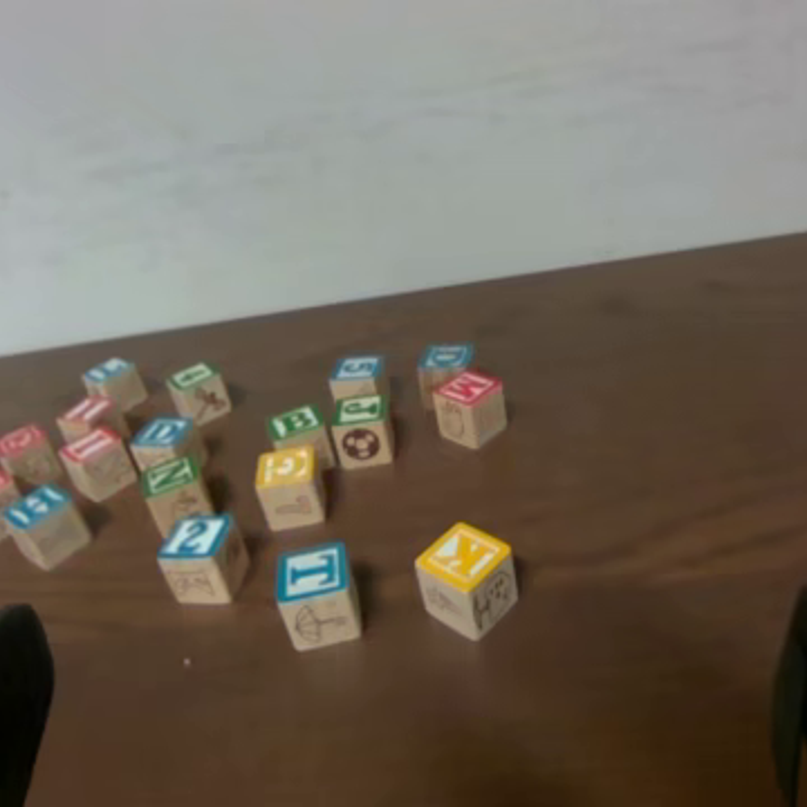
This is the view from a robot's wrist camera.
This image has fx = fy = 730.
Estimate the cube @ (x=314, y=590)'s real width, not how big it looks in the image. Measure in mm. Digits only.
32

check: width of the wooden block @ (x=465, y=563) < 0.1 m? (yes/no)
Yes

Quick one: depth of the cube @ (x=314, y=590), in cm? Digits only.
29.7

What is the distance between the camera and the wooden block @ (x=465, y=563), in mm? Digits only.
294

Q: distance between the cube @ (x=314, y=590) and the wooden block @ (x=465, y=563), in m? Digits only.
0.062

